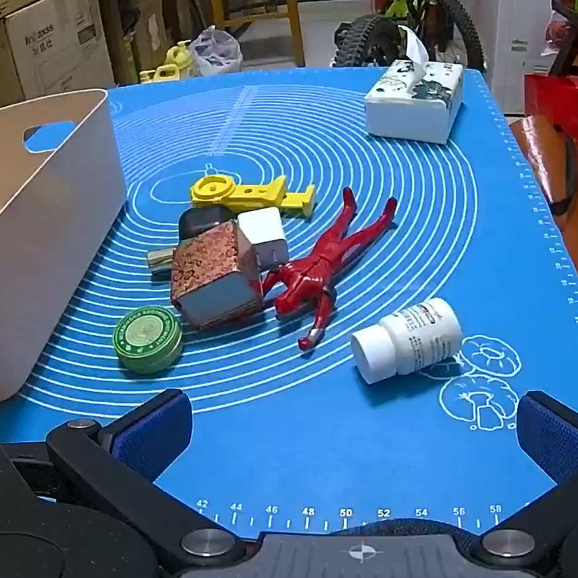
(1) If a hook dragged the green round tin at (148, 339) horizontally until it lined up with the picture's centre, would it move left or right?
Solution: right
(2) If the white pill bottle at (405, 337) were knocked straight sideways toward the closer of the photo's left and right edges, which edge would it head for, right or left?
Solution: right
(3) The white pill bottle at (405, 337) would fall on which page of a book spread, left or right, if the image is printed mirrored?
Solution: left
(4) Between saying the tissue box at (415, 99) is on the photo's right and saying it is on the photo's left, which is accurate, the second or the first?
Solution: the first
